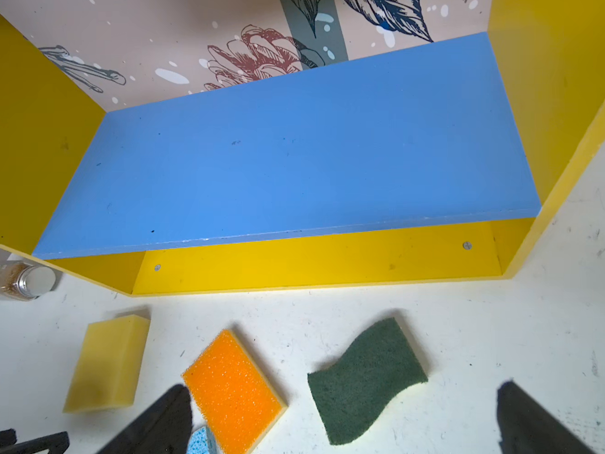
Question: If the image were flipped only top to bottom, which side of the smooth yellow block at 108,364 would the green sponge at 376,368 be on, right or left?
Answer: right

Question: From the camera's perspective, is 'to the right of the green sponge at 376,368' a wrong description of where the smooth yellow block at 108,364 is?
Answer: yes

